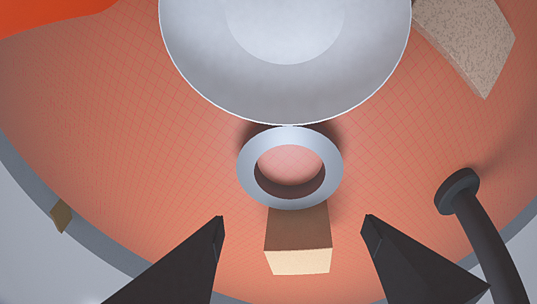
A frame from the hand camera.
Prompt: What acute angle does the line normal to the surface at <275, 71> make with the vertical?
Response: Approx. 29 deg.

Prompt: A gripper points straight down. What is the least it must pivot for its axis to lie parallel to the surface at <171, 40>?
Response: Approx. 10 deg.

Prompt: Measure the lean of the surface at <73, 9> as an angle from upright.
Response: Approx. 1 deg.

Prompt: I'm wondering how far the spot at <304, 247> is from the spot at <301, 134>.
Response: Approx. 12.4 centimeters.

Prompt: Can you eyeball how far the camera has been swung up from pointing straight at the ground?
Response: Approx. 35 deg.

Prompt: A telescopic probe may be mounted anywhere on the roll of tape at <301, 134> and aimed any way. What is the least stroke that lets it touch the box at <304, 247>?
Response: Approx. 0.9 centimeters.

